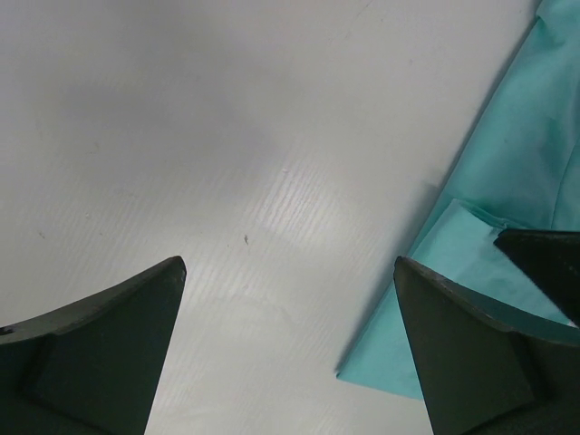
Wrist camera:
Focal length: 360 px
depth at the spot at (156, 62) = 21 centimetres
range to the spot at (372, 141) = 26 centimetres
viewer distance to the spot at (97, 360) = 8 centimetres
